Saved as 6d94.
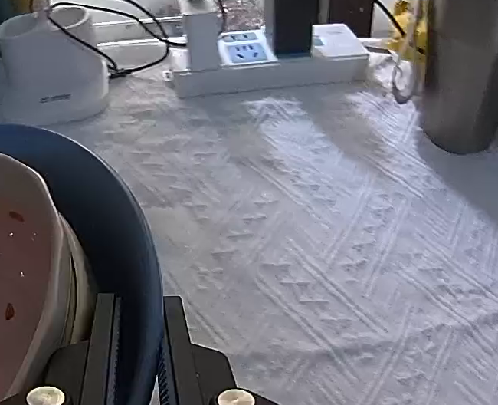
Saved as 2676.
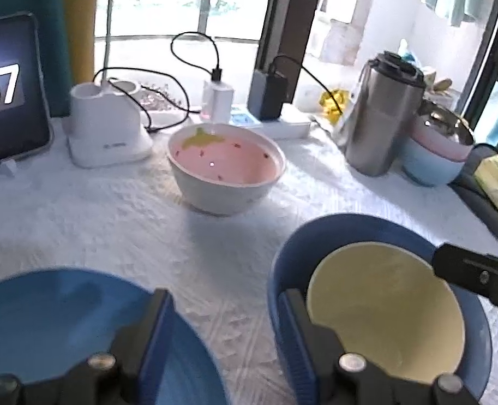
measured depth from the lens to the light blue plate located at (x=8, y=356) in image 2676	0.16 metres.
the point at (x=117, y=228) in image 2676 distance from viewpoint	0.29 metres.
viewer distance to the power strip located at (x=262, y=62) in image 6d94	0.41 metres.
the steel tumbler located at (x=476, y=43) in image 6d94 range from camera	0.30 metres.
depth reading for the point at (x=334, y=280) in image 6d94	0.28 metres.
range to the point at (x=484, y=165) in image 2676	0.45 metres.
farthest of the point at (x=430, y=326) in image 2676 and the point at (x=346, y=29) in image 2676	The point at (x=346, y=29) in image 2676.
